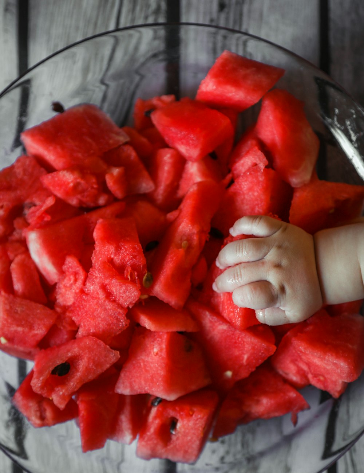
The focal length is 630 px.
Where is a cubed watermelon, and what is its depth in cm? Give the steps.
Position in the image: (74, 138)
Edges: (24, 145), (124, 132)
Size in the image = sqrt((124 - 24)^2 + (145 - 132)^2) = 101 px
Physical size ≈ 6.5 cm
Depth = focal length * physical size / size in the image = 630 * 6.5 / 101 = 40.5 cm
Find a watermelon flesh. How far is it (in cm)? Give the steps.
Position in the image: (258, 401)
Edges: (217, 417), (293, 387)
Size in the image = sqrt((293 - 217)^2 + (417 - 387)^2) = 82 px
Physical size ≈ 5.2 cm
Depth = focal length * physical size / size in the image = 630 * 5.2 / 82 = 40.0 cm
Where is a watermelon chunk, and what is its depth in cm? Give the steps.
Position in the image: (184, 244)
Edges: (163, 301), (208, 180)
Size in the image = sqrt((208 - 163)^2 + (301 - 180)^2) = 129 px
Physical size ≈ 7.8 cm
Depth = focal length * physical size / size in the image = 630 * 7.8 / 129 = 38.1 cm
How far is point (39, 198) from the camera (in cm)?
40.1
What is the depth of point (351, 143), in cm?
42.4
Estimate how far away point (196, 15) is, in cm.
46.3
